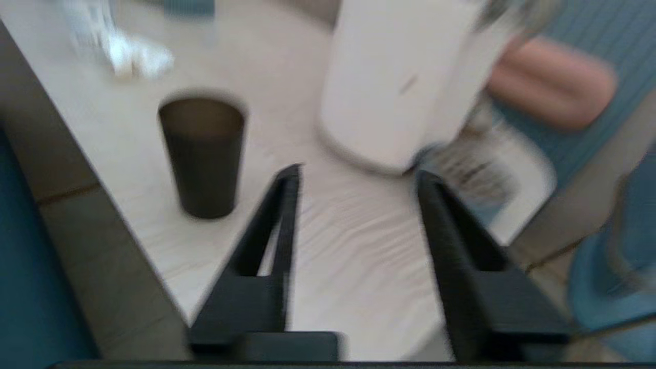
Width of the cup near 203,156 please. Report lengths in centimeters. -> 7.1 centimeters
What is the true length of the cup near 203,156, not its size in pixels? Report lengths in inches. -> 5.1 inches
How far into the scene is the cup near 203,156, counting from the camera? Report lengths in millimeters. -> 309 millimeters
